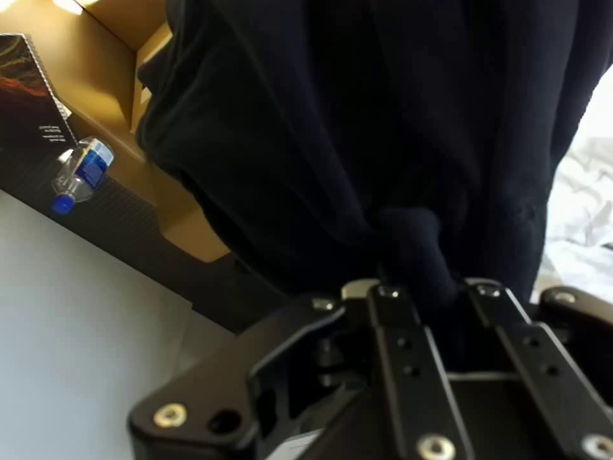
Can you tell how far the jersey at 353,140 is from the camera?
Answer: The jersey at 353,140 sits about 14.5 cm away.
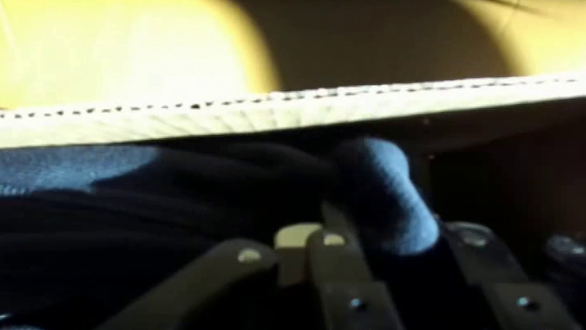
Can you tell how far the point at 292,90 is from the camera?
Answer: The point at 292,90 sits about 42.8 cm away.
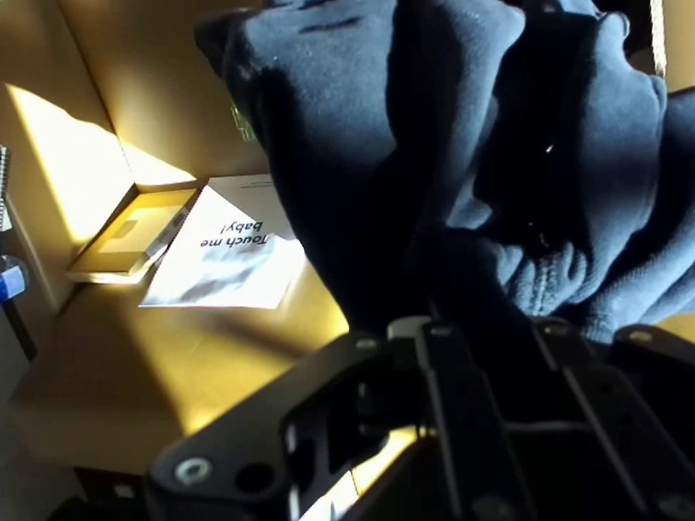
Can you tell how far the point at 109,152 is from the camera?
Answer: The point at 109,152 sits about 109.8 cm away.
